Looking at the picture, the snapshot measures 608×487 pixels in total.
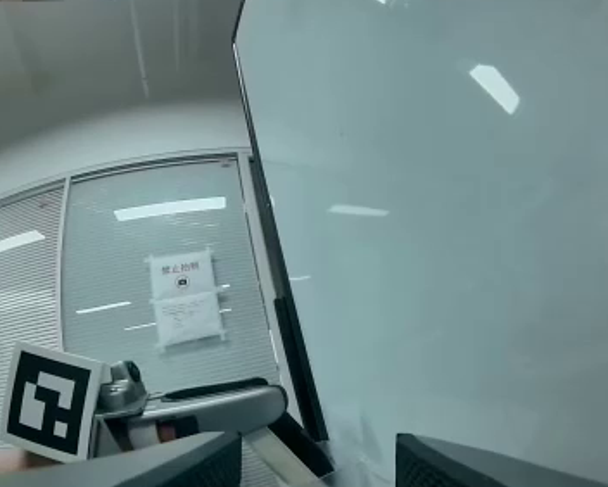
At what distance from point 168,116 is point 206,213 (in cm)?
84.0

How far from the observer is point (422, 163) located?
12.3cm

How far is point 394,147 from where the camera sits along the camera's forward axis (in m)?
0.140

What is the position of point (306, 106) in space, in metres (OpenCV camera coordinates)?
(0.002, -0.122, 0.231)

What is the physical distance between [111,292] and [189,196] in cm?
67.1

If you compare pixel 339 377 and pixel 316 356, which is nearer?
pixel 339 377

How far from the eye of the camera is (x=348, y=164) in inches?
7.10

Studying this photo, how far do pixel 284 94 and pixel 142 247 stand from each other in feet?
4.266

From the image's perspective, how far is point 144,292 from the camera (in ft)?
3.853

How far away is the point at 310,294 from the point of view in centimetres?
24.7

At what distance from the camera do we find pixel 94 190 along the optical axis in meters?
1.351

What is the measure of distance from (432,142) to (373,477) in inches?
9.36

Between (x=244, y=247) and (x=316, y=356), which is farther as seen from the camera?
(x=244, y=247)

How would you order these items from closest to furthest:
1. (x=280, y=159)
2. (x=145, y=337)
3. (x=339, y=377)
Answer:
(x=339, y=377)
(x=280, y=159)
(x=145, y=337)

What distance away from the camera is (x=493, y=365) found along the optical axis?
8.5cm

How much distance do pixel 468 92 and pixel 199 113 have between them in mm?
2028

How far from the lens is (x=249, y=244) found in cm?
143.8

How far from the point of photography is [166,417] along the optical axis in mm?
123

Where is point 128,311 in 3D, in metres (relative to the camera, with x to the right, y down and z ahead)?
(-0.858, 0.288, 1.114)

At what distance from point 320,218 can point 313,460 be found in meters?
0.198

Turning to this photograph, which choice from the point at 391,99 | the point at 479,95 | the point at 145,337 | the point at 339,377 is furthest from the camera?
the point at 145,337

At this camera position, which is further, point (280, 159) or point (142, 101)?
point (142, 101)

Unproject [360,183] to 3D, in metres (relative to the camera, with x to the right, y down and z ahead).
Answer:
(0.035, -0.039, 0.170)
